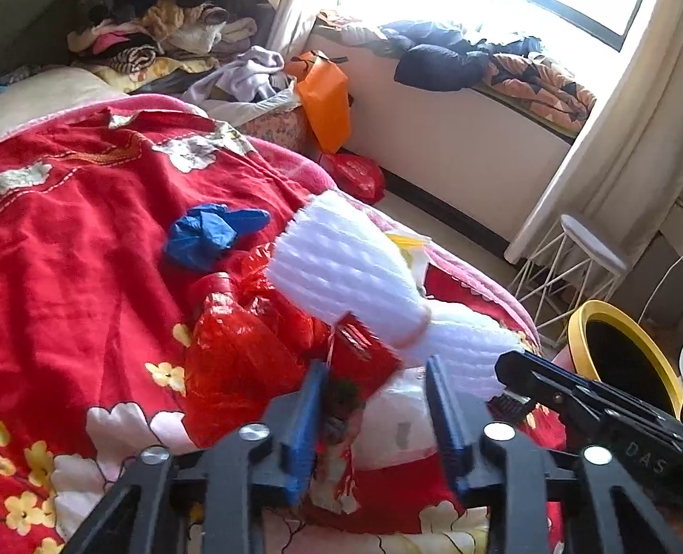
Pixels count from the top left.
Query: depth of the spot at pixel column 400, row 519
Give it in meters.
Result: 0.142 m from the camera.
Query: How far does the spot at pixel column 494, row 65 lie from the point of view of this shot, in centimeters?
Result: Roughly 110.1 cm.
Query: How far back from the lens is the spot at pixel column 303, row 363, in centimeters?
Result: Close to 15.5 cm.
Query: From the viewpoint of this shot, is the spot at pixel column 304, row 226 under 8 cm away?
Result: No.
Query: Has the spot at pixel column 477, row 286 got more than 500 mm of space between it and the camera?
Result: No.
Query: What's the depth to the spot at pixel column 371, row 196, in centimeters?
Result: That's 143.0 cm.
